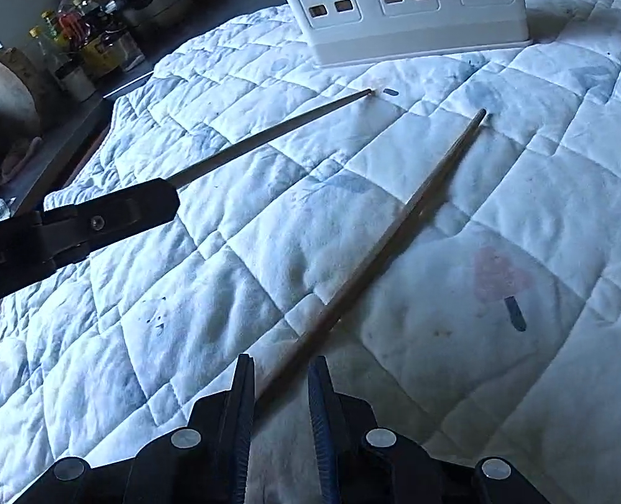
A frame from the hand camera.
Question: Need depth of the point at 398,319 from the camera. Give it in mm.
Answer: 141 mm

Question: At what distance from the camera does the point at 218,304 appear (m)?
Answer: 0.176 m

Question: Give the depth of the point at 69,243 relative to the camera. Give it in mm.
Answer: 101 mm

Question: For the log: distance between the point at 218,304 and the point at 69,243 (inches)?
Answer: 3.4 in

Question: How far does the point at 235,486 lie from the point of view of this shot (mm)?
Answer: 65 mm

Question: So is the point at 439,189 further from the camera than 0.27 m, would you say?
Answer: Nope

